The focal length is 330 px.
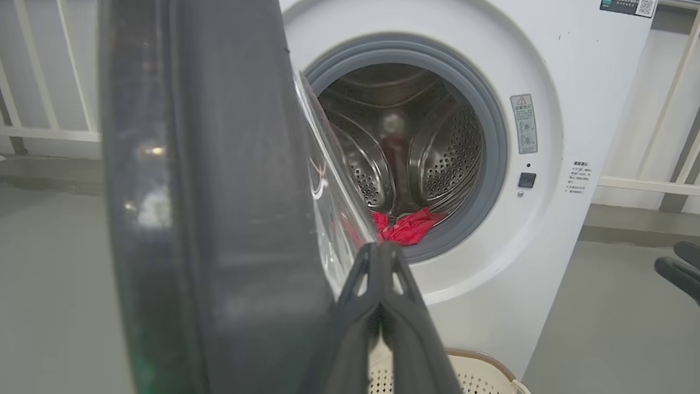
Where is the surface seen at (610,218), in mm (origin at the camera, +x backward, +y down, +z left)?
(-1335, 91, -1133)

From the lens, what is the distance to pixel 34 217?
133.8cm

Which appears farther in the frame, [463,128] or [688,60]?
[688,60]

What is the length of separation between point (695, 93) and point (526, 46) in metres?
1.563

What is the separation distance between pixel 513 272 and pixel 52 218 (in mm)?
1632

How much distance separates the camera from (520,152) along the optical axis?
0.456m

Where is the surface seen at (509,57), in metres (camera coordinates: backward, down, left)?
(-0.414, -0.177, -0.201)

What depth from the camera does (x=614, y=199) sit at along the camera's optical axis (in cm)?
147.4

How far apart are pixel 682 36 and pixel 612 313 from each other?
1145 mm

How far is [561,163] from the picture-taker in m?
0.436

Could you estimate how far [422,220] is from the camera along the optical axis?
60.3cm

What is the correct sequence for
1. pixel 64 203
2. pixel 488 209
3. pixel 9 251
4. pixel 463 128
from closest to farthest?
pixel 488 209 → pixel 463 128 → pixel 9 251 → pixel 64 203

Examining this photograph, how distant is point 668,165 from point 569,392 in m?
1.358

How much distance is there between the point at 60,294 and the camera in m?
0.915

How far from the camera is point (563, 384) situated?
0.657m

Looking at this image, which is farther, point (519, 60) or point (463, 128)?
point (463, 128)

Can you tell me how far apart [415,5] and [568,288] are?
38.60 inches

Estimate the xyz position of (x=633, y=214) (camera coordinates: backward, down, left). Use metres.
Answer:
(-1.383, 0.076, -1.296)

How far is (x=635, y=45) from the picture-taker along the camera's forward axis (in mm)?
375

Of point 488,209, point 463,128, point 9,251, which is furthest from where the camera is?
point 9,251

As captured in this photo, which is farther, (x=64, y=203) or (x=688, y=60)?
(x=64, y=203)

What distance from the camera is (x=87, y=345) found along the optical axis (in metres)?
0.756

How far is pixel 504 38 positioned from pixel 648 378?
2.752 feet
